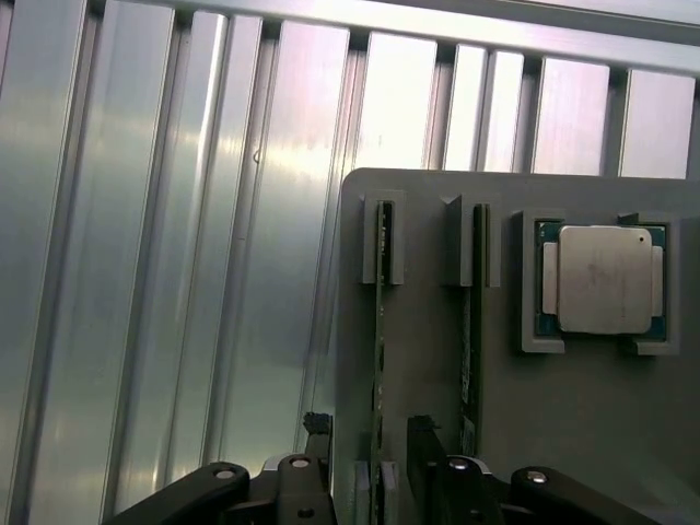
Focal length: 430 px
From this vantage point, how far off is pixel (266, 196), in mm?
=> 189 mm
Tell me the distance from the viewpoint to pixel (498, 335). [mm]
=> 181 mm
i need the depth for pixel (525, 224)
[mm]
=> 174 mm
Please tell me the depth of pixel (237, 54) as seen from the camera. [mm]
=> 192 mm
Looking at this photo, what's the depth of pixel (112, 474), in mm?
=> 182 mm
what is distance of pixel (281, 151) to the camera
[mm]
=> 190 mm
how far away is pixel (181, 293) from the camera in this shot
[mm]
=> 186 mm
